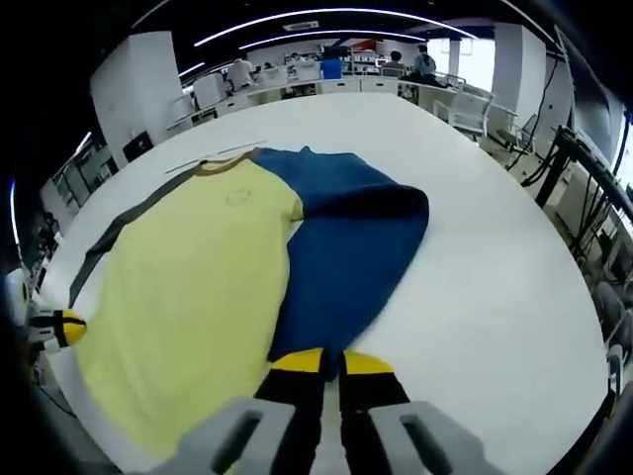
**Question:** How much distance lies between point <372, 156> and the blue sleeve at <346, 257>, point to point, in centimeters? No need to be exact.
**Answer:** About 19 centimeters.

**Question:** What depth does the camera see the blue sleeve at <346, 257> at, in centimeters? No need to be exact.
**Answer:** About 15 centimeters.

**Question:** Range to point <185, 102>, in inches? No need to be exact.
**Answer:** About 58 inches.

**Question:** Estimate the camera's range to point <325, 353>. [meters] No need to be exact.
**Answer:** About 0.10 meters.

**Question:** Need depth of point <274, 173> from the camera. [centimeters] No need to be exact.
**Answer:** About 25 centimeters.

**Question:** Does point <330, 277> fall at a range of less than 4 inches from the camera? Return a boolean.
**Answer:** False

